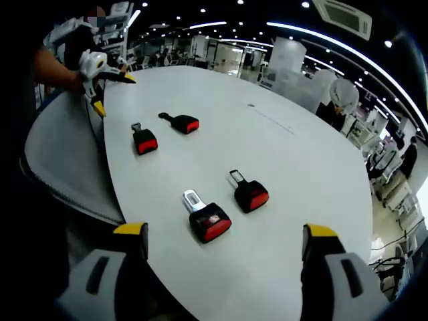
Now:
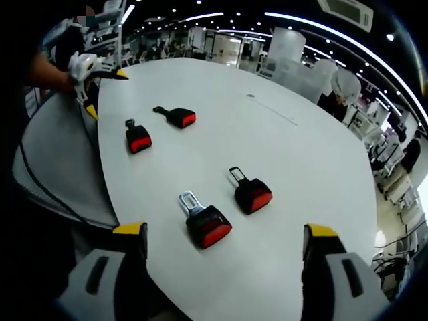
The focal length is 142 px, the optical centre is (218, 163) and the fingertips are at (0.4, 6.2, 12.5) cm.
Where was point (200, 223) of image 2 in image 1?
[202, 219]
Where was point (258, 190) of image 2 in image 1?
[256, 190]
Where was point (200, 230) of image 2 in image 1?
[201, 225]
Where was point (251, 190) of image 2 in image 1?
[249, 191]
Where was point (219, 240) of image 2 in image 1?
[219, 235]
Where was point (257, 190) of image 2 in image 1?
[255, 191]
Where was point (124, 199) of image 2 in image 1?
[130, 197]
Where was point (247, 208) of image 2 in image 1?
[245, 208]
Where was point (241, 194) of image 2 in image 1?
[240, 194]
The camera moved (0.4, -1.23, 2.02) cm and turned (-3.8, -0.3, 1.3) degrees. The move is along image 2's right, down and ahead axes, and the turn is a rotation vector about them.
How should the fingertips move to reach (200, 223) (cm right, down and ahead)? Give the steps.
In image 1: (202, 219)
Lens distortion: too large to triangulate
Depth ≈ 16.9 cm
Right of the camera ≈ -2.3 cm
Down from the camera ≈ 7.7 cm
Offset = (right, down, depth) - fingertips = (-2.3, 7.7, 16.9) - (0.4, 6.2, 12.5) = (-2.7, 1.5, 4.4) cm
Is that point where the fingertips would close? no
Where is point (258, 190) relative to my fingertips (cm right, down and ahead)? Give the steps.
In image 1: (256, 190)
Lens distortion: small
Without the rotation = (256, 190) rotated by (3.8, 0.3, -1.3) degrees = (257, 180)
Parallax in y = 180 - 190 = -10 px
Pixels from centre = 180 - 163 = 17 px
Depth = (focal length · move down - pixels from centre · move ahead) / parallax = (142 · (-1.23) - 17 · 2.02) / (-10) = (-174.66 - 34.34) / (-10) = -209 / (-10) = 20.9 cm
Right of the camera ≈ 6.1 cm
Down from the camera ≈ 4.1 cm
Offset = (right, down, depth) - fingertips = (6.1, 4.1, 20.9) - (0.4, 6.2, 12.5) = (5.7, -2.1, 8.4) cm
Is that point where the fingertips would close? no
